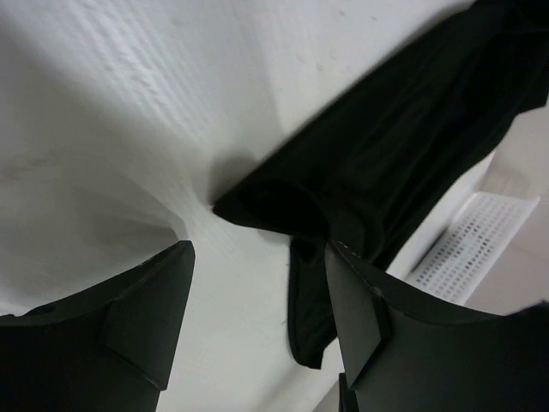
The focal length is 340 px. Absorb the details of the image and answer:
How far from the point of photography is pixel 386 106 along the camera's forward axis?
210mm

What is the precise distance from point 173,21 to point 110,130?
39 mm

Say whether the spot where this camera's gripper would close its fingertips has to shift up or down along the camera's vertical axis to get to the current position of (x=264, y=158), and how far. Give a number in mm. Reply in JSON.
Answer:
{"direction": "up", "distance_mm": 42}

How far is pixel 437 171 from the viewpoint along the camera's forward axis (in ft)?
1.092

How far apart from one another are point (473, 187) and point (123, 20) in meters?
0.754

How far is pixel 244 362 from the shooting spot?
0.295m

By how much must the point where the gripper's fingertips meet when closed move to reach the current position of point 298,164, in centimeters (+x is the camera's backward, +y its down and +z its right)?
(-3.2, -4.2, 2.1)

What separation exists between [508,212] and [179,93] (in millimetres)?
763

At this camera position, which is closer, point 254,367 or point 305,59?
point 305,59

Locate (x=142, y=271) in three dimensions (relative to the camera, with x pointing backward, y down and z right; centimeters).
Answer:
(-10.3, 1.9, -3.9)

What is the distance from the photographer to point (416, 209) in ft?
1.154

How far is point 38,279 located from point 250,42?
114mm

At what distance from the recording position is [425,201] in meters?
0.348

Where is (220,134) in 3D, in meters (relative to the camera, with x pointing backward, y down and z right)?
(-0.137, -0.031, -0.020)

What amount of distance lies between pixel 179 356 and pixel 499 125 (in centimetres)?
33.9

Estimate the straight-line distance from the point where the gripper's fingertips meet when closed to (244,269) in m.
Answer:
0.063

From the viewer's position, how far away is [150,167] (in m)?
0.123

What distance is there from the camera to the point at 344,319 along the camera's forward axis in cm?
11.2

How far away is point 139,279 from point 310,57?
0.118m

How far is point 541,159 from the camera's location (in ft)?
2.036

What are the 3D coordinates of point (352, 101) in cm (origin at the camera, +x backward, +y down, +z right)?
(-18.5, -6.1, 4.7)

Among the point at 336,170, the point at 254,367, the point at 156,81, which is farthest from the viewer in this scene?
the point at 254,367

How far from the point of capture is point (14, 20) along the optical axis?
7.6 cm

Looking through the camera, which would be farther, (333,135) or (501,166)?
(501,166)

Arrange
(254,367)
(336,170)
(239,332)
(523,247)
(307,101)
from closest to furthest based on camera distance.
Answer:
(307,101) → (336,170) → (239,332) → (254,367) → (523,247)

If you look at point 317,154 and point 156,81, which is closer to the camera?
point 156,81

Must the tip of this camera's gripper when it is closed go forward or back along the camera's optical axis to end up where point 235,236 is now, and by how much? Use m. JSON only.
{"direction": "forward", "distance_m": 0.034}
